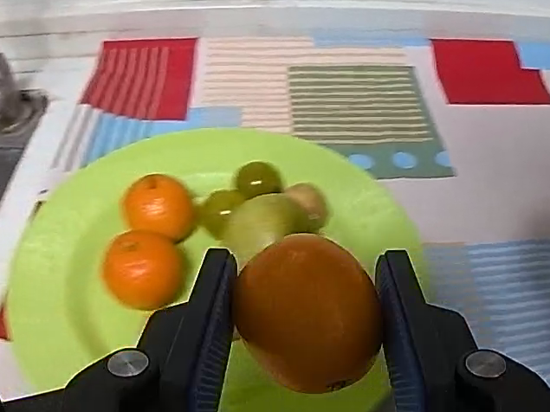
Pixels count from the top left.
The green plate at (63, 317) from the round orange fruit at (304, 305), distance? 19.1 centimetres
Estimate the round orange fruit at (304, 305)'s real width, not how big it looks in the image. 2.9 centimetres
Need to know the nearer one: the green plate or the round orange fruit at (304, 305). The round orange fruit
